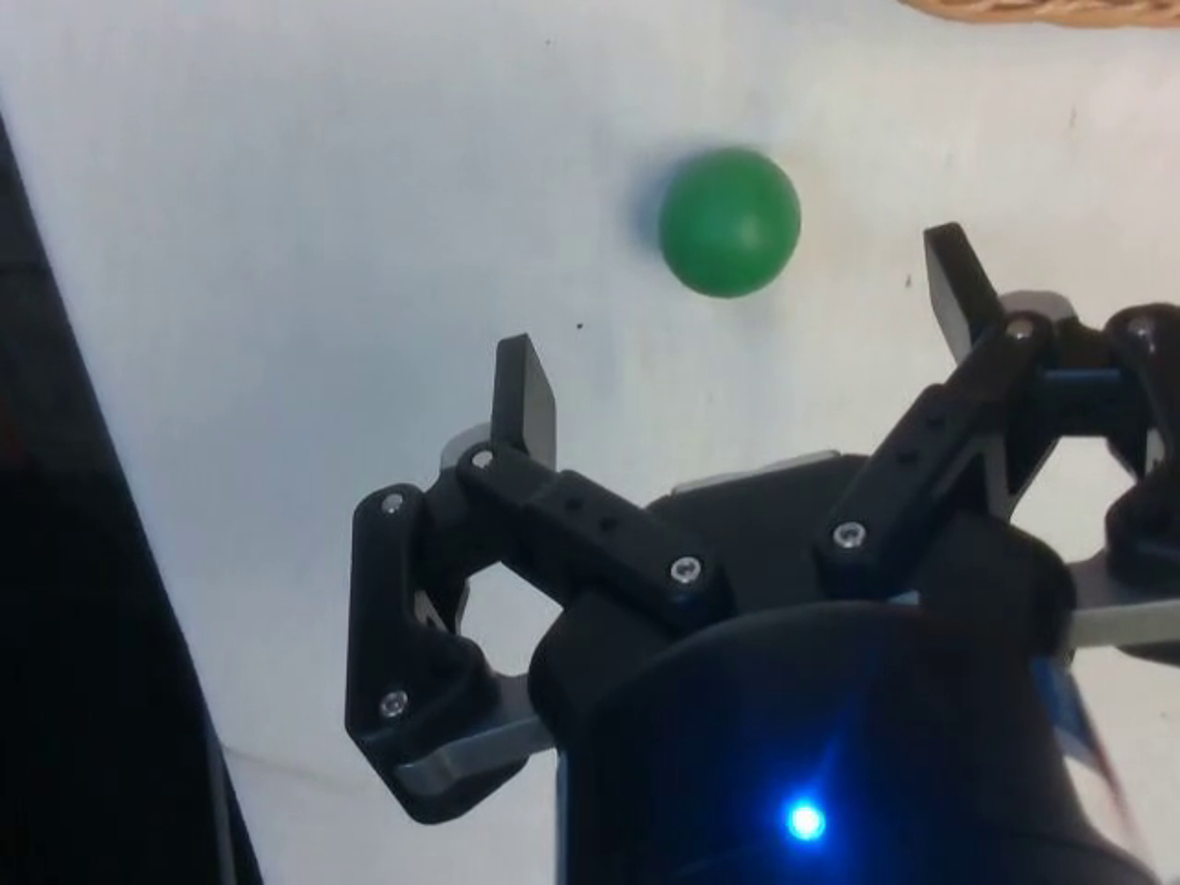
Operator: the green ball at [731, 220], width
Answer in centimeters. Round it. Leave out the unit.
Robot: 4
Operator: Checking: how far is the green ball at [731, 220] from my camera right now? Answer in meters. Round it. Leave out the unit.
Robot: 0.32
